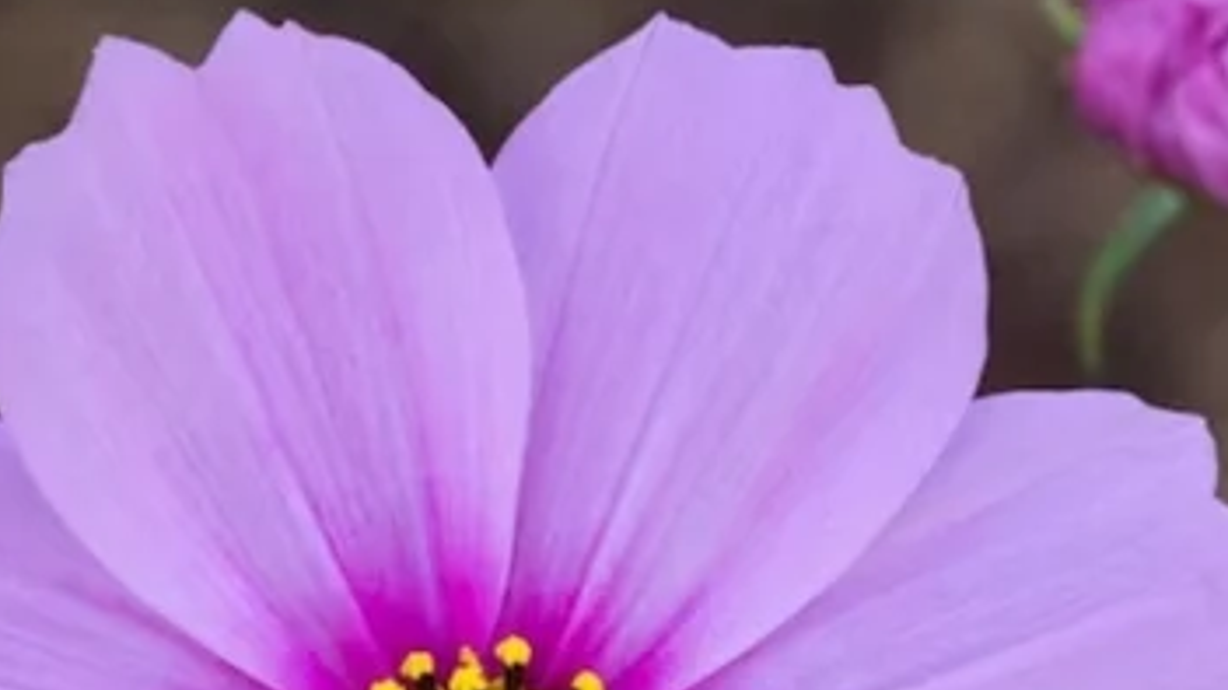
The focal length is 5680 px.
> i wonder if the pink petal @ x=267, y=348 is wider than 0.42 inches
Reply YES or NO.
YES
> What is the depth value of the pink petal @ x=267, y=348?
about 9.3 inches
